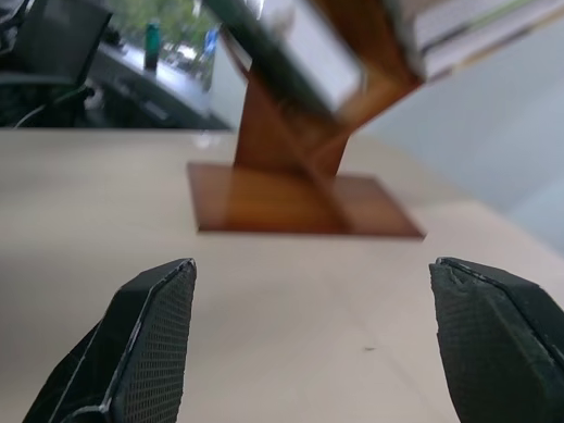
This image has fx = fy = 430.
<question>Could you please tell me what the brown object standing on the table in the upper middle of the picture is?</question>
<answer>It is a wooden stand with a flat base and slanted upper parts.</answer>
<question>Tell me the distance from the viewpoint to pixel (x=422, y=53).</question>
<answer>340 mm</answer>
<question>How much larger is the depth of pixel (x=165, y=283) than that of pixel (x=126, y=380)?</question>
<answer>22 mm</answer>
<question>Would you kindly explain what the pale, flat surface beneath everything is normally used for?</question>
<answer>It is a tabletop, normally used for working at or putting things on.</answer>
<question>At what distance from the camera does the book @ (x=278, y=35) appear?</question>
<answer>334 mm</answer>
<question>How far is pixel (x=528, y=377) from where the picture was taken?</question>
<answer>62 mm</answer>
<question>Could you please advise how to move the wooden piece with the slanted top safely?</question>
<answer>Hold it steady and keep it upright.</answer>
